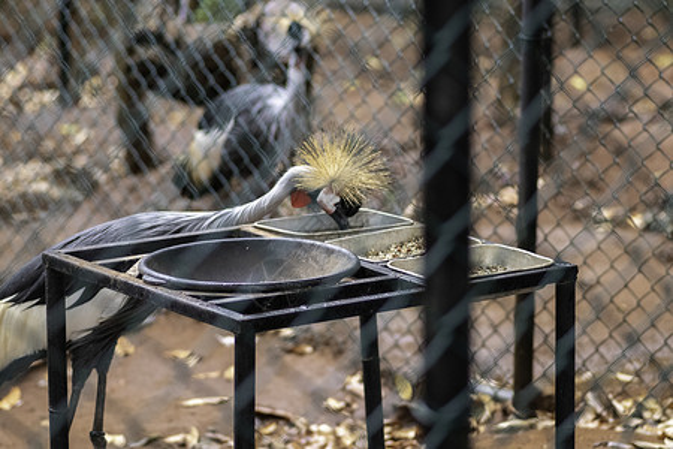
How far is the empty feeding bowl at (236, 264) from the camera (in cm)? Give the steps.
Endpoints: (138, 264), (360, 264)
Actual size ≈ 38.5 cm
Size in pixels = 360 - 138 = 222 px
Focal length ≈ 1900 px
Distance from the camera = focal length * actual size / size in pixels = 1900 * 38.5 / 222 = 329.5 cm
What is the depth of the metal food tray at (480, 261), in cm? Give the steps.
Endpoints: (387, 266), (553, 260)
Actual size ≈ 28.8 cm
Size in pixels = sqrt((553 - 387)^2 + (266 - 260)^2) = 166 px
Distance from the camera = focal length * actual size / size in pixels = 1900 * 28.8 / 166 = 329.6 cm
